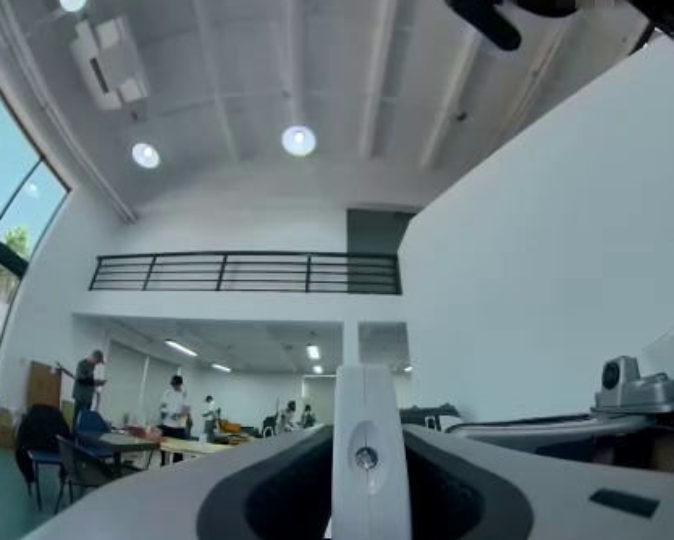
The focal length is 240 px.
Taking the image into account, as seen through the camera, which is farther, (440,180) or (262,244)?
(440,180)

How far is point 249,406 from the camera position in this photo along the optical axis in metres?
6.466

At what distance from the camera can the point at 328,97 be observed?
4.335m

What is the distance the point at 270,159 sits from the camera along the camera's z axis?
5.345m

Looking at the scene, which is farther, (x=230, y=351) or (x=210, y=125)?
(x=230, y=351)

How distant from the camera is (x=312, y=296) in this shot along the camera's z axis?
12.560ft

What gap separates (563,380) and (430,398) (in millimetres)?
1780

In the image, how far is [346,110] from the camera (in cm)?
457.7

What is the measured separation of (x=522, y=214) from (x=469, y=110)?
4457 millimetres

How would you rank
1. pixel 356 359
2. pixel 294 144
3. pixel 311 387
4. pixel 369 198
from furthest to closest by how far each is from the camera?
pixel 311 387, pixel 369 198, pixel 294 144, pixel 356 359

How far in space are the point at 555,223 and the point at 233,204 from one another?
5.144 meters

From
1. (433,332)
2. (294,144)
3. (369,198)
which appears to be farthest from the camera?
(369,198)

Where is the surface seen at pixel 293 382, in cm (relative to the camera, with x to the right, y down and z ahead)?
(-138.2, 343.3, 695.5)

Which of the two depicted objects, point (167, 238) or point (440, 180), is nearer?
point (167, 238)

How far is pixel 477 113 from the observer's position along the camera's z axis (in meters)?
4.355

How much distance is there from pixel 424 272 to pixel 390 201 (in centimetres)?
247.4

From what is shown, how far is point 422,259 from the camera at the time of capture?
313.7cm

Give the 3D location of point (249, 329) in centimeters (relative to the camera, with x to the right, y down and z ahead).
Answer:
(-153.3, 100.4, 405.7)

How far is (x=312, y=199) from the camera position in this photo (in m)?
4.955

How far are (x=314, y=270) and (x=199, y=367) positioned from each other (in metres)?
5.730

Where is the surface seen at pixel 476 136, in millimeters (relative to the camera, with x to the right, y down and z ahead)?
(3069, -3117, 4803)

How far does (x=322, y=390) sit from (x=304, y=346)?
3.002m

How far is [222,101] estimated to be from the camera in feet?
13.427
